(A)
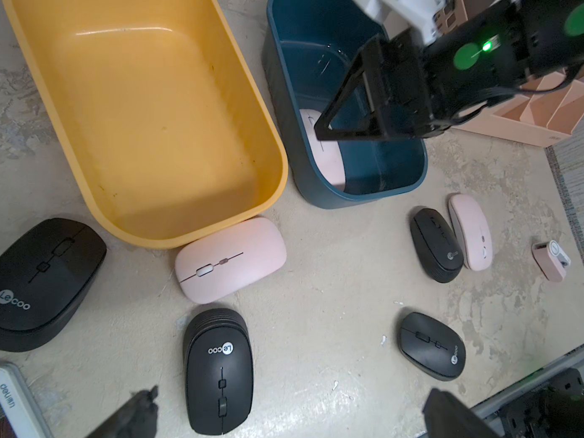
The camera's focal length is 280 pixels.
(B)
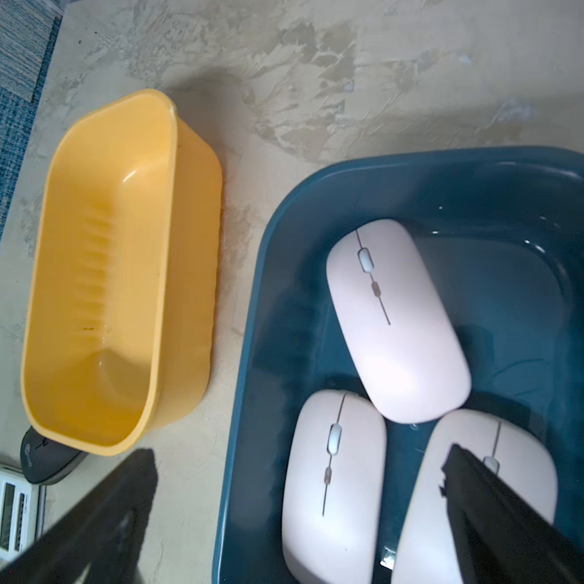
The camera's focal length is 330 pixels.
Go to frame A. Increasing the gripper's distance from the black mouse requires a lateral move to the right.
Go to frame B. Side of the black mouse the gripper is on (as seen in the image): right
